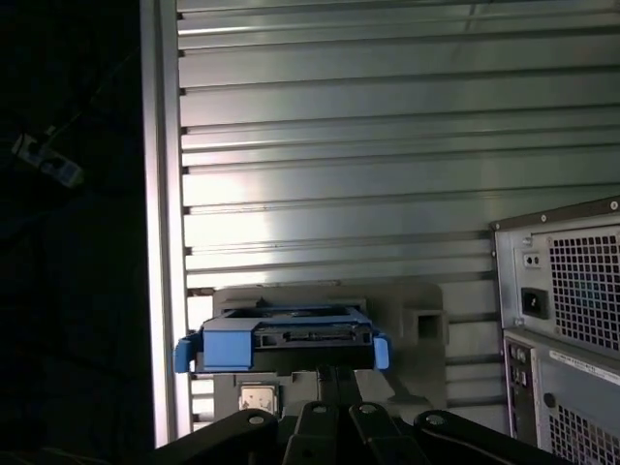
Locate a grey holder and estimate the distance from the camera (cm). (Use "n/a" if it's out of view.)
[426, 321], 34 cm
